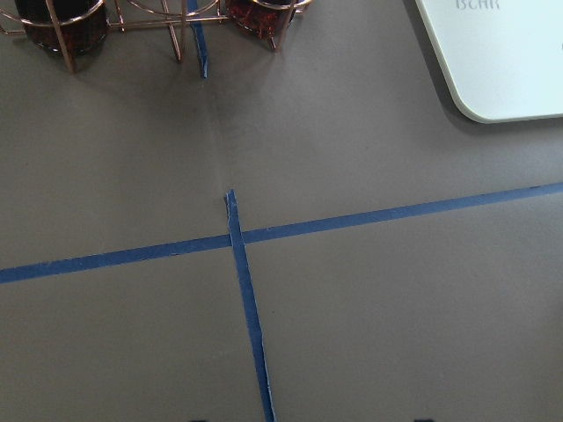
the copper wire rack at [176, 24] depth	36.8 cm
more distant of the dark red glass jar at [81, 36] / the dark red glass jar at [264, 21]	the dark red glass jar at [264, 21]
